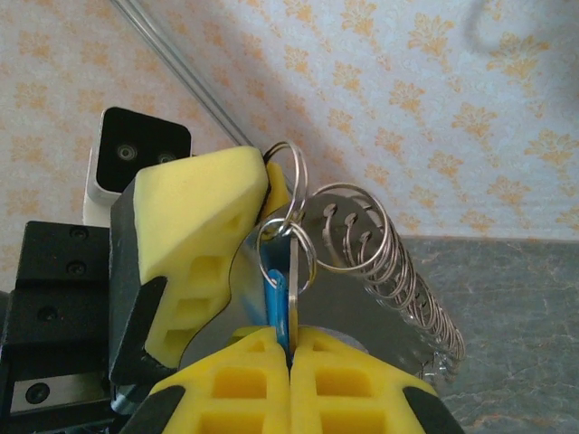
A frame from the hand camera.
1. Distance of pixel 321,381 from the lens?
Pixel 321,381 sits about 7.1 cm away.
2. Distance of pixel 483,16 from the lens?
Pixel 483,16 sits about 36.3 cm away.
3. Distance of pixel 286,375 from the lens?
Pixel 286,375 sits about 6.8 cm away.
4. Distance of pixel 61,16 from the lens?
Pixel 61,16 sits about 65.1 cm away.
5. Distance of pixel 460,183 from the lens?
Pixel 460,183 sits about 54.8 cm away.
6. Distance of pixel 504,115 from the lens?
Pixel 504,115 sits about 42.6 cm away.
